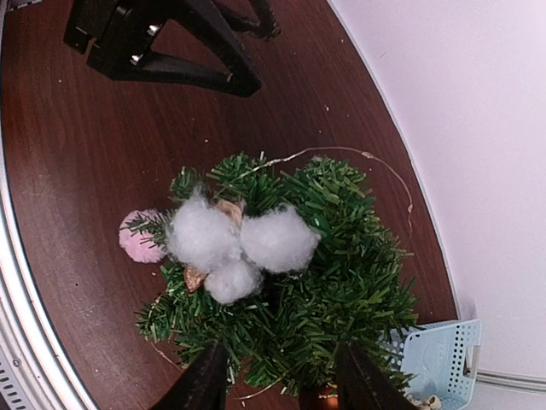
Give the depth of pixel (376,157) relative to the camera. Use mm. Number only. 539
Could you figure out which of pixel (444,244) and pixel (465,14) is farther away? pixel (444,244)
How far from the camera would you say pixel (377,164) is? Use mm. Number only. 537
